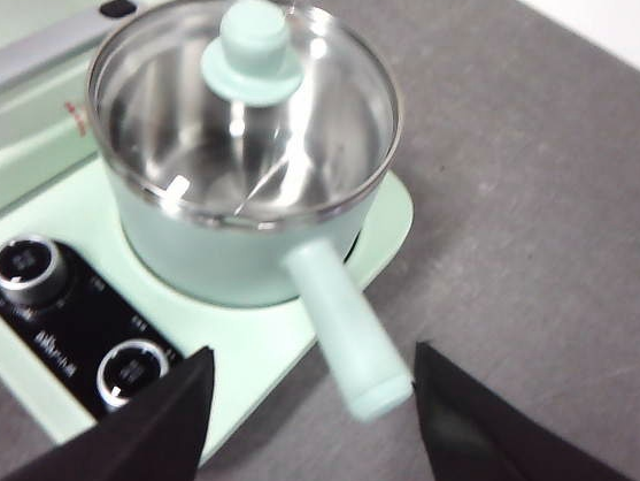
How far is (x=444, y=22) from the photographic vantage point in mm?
573

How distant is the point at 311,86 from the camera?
0.285 m

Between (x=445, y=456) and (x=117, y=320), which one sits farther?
(x=117, y=320)

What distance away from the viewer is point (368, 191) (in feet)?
0.809

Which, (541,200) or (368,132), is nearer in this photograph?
(368,132)

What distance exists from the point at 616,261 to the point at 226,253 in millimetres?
345

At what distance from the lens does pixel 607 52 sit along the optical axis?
0.590 m

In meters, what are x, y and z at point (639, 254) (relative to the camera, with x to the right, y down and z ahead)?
(0.269, 0.012, 0.442)

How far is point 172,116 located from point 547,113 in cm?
39.7

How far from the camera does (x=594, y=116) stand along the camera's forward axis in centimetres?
52.8

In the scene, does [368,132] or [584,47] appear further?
[584,47]

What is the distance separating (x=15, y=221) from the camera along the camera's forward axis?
0.988ft

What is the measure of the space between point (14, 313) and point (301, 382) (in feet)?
0.563

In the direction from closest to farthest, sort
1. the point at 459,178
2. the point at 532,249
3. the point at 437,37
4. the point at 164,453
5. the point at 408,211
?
1. the point at 164,453
2. the point at 408,211
3. the point at 532,249
4. the point at 459,178
5. the point at 437,37

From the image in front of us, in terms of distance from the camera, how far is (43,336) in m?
0.270

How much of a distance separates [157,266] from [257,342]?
0.230 ft

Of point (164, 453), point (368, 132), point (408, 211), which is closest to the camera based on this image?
point (164, 453)

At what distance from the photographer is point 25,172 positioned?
0.300 m

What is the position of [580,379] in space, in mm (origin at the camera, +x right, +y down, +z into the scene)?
(184, 98, 371)

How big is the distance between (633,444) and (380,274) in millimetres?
203

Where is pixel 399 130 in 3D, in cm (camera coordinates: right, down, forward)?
(4.0, -5.5, 26.1)

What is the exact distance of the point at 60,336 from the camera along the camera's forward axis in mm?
271

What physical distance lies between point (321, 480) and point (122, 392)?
0.438 ft
